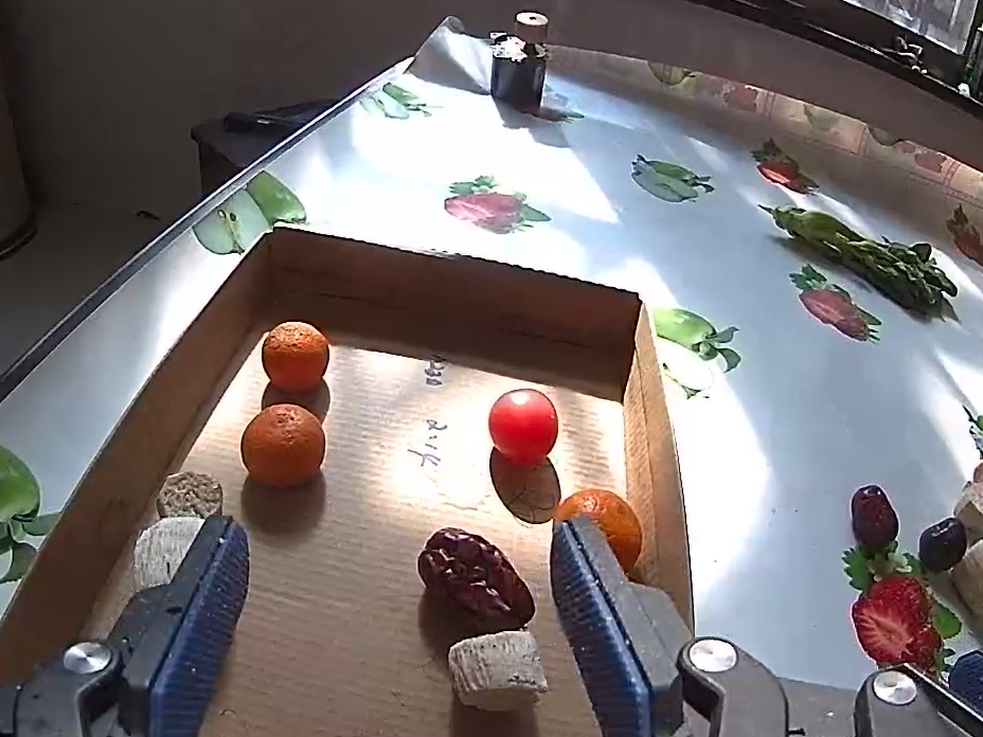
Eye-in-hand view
Query: Quick check: width of the red tomato at (523,419)? In cm, please.
Result: 2.9 centimeters
Query: Teleop here, how wide is the red date so I can set the jaws? In cm, please.
Result: 2.4 centimeters
Query: Depth-wise, the red date or the red tomato at (523,419): which comes first?
Result: the red date
Query: What's the length of the vector from the red date at (465,572) to the red tomato at (523,419)? In cm, please.
Result: 7.7 centimeters
